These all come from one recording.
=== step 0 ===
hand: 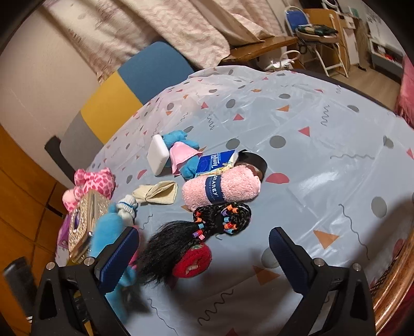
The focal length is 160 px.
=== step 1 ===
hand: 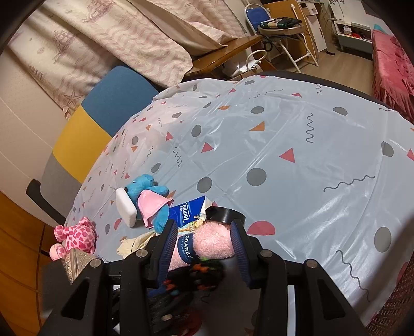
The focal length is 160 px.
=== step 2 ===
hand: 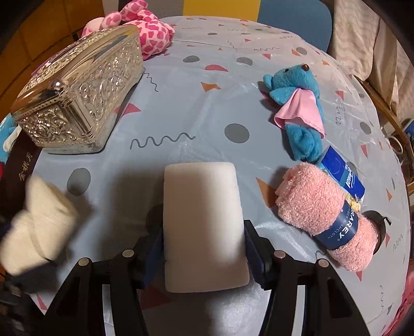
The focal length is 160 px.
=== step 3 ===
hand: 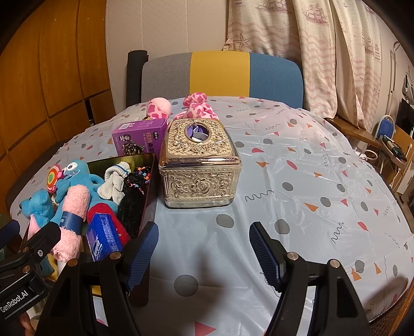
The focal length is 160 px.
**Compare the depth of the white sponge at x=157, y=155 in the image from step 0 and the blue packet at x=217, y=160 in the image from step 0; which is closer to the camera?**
The blue packet is the nearer one.

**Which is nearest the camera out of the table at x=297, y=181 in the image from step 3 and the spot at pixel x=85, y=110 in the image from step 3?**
the table at x=297, y=181 in the image from step 3

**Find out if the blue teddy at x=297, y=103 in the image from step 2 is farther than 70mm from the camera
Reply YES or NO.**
YES

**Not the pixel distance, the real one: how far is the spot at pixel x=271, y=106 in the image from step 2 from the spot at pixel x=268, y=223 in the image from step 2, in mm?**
approx 151mm

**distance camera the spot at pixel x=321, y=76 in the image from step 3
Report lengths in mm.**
654mm or so.

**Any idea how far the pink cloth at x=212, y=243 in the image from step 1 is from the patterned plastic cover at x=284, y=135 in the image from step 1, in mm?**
roughly 201mm

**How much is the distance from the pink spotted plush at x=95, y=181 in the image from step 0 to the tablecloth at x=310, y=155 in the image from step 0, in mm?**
Estimated: 517mm.

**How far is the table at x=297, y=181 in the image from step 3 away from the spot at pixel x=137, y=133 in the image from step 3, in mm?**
366mm or so.

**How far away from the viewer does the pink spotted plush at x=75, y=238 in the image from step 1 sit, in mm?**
The depth is 313mm.

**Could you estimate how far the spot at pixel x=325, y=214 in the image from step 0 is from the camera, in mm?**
148mm from the camera.

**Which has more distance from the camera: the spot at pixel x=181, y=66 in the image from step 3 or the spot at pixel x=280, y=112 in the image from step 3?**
The spot at pixel x=181, y=66 in the image from step 3 is the farther one.

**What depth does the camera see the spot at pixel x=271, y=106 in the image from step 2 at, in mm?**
It's 180mm away.

